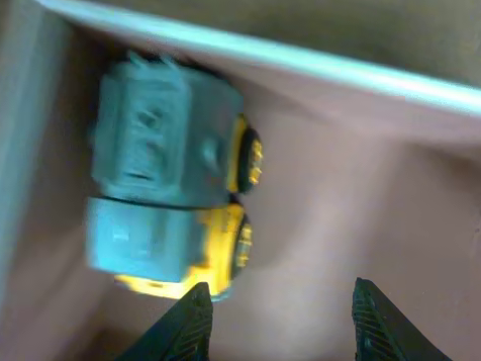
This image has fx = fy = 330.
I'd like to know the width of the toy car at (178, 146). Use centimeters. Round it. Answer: about 6 centimeters
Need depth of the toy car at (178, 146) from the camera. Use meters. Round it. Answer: about 0.11 meters
